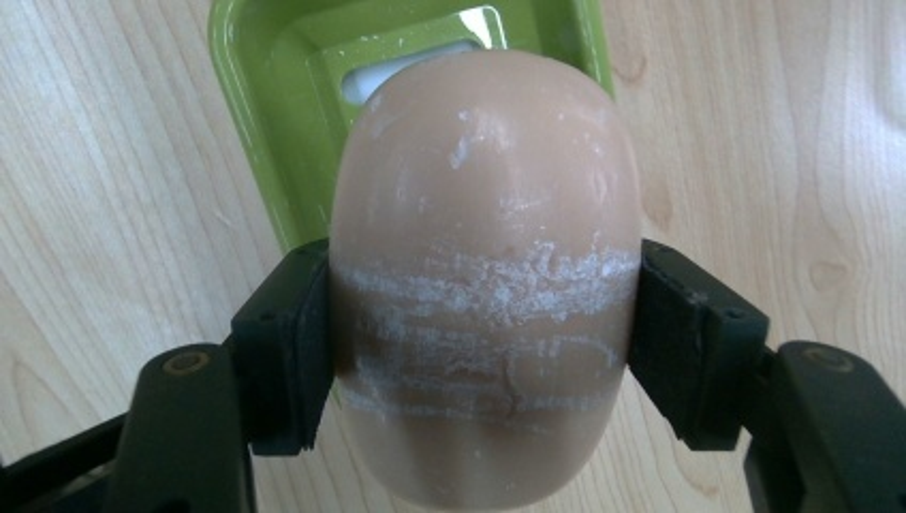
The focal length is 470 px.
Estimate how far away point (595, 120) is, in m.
0.064
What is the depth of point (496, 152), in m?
0.061
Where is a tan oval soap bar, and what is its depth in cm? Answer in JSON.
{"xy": [486, 240], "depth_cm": 6.2}
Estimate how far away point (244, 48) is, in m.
0.105
